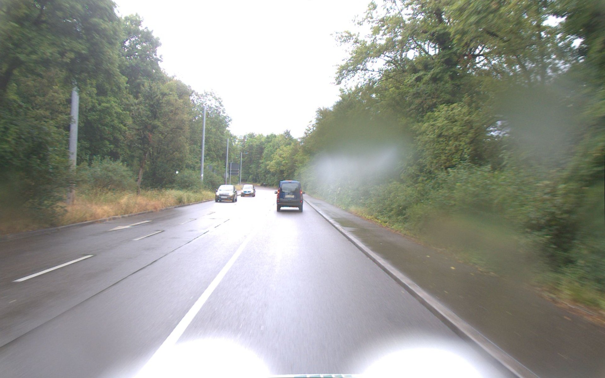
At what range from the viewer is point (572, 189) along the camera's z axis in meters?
7.13

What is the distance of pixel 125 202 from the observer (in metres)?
23.4

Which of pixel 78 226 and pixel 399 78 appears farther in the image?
pixel 399 78

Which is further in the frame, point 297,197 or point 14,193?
point 297,197

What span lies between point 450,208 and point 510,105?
10.9ft

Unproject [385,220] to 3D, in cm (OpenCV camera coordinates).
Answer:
(328, 138, 2146)

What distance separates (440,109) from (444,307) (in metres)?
12.8

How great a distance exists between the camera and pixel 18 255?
10.5m

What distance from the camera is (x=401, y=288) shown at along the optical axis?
26.2ft

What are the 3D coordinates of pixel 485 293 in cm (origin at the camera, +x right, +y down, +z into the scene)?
(254, 147, 727)

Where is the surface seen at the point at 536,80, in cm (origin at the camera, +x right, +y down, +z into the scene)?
(615, -270, 1369)

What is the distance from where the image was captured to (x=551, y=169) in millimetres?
8461

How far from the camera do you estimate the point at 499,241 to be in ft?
31.5

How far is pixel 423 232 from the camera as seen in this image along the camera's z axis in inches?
594

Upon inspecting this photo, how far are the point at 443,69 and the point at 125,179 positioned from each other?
15.1 meters

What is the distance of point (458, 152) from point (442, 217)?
3.51 m

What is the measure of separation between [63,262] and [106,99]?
31.4 meters

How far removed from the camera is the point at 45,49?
12091 millimetres

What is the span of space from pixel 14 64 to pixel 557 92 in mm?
13169

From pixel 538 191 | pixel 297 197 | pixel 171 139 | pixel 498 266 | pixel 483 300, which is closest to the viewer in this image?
pixel 483 300

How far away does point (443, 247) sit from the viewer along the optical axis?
1279 centimetres

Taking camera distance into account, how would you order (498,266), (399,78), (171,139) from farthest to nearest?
1. (171,139)
2. (399,78)
3. (498,266)

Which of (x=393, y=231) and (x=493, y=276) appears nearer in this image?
(x=493, y=276)
